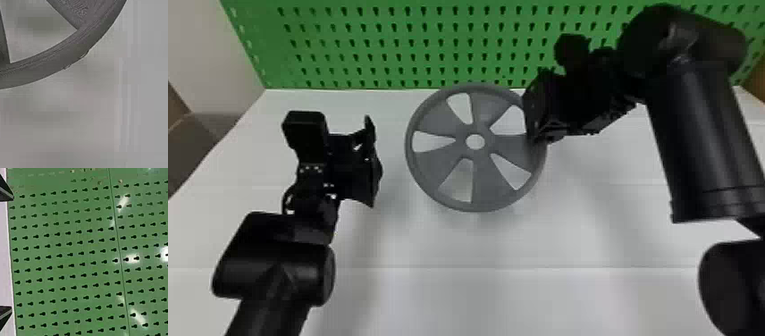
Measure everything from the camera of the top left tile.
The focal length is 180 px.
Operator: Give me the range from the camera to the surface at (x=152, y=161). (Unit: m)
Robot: Its depth is about 0.504 m.
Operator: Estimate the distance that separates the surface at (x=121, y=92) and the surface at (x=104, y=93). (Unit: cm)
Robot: Around 5.3 cm, point to point.
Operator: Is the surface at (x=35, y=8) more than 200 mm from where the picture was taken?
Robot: Yes.
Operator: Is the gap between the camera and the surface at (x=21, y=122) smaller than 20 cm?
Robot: No.
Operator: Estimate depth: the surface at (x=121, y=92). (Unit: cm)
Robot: Somewhere near 47.8 cm.
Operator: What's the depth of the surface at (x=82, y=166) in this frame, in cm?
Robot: It's roughly 40.0 cm from the lens.
